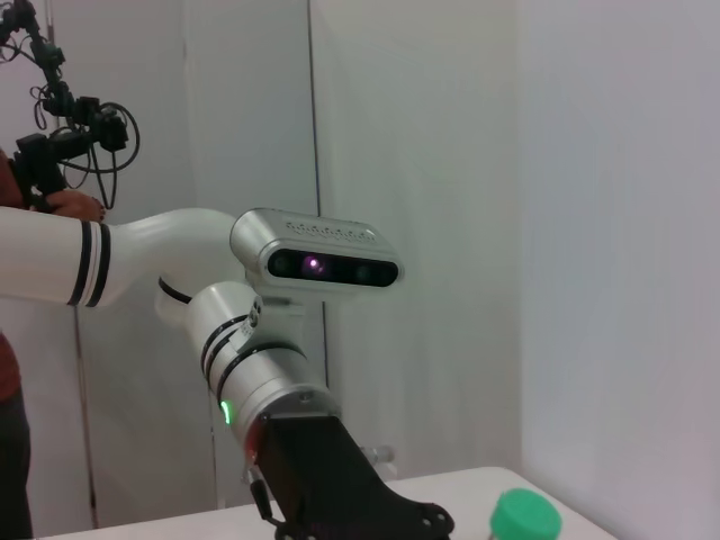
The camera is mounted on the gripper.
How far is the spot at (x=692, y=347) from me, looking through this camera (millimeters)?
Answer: 612 millimeters.
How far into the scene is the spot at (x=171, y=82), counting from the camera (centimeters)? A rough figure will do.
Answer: It's about 194 centimeters away.
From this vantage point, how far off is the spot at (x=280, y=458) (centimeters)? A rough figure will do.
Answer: 33 centimeters, roughly.
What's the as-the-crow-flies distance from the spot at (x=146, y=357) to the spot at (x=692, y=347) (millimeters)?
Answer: Around 1686 millimeters, point to point.
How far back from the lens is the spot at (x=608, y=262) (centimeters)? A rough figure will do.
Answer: Maybe 71 centimeters.
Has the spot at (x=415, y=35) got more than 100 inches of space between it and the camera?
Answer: no
